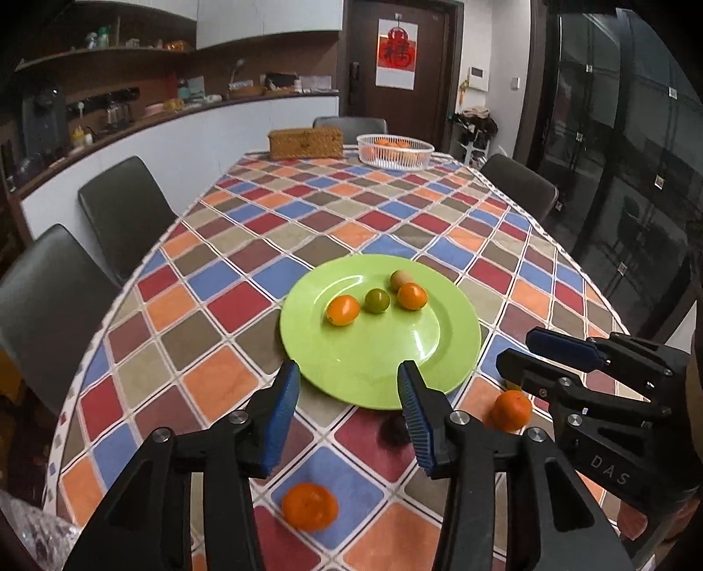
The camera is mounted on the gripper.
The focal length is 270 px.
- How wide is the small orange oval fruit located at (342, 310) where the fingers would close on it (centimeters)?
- 3.7 centimeters, roughly.
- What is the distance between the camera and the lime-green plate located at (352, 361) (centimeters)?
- 26.2 centimeters from the camera.
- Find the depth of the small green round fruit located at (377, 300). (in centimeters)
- It's about 30.1 centimeters away.
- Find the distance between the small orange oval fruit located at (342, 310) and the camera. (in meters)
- I'd estimate 0.282 meters.
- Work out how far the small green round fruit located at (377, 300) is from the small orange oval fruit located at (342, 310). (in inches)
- Roughly 1.7 inches in a straight line.
